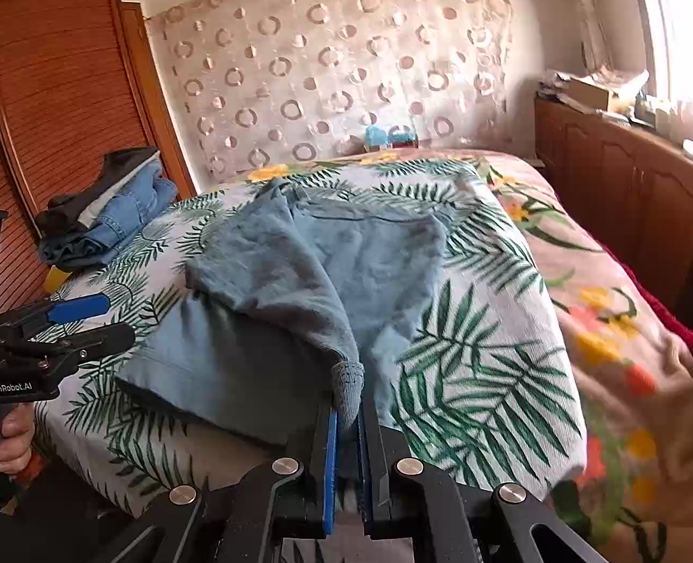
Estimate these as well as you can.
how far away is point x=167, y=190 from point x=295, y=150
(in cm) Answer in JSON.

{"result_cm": 179.0}

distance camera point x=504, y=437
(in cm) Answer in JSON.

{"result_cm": 15.9}

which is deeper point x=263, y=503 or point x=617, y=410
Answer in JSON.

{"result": "point x=617, y=410"}

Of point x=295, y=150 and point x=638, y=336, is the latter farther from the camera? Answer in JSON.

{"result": false}

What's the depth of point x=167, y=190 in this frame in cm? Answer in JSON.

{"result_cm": 57.6}

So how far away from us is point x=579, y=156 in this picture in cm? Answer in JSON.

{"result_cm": 141.2}

